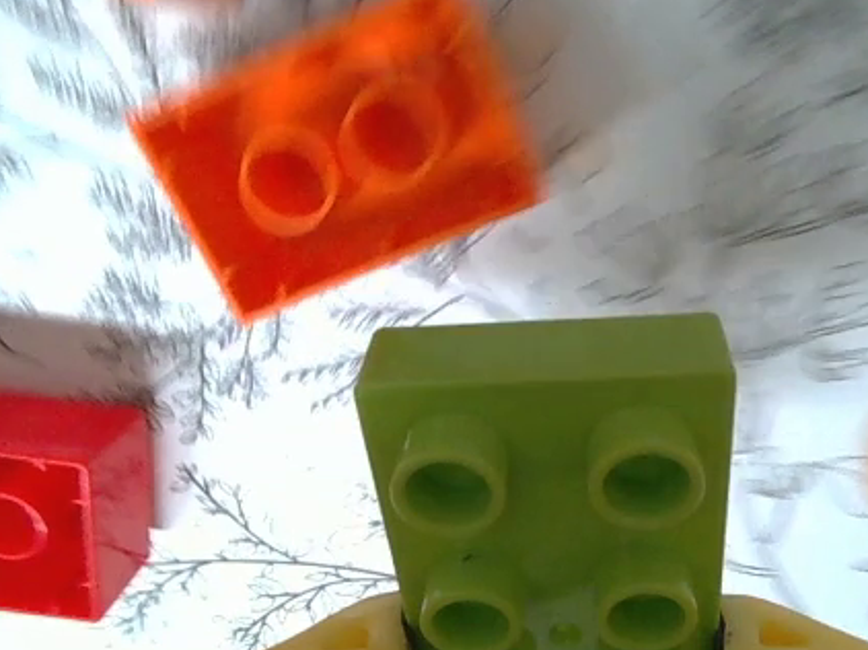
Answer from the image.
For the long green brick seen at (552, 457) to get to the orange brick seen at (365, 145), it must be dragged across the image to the left.
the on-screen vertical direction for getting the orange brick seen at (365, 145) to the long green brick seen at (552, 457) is down
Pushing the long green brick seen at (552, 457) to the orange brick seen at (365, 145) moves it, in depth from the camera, farther
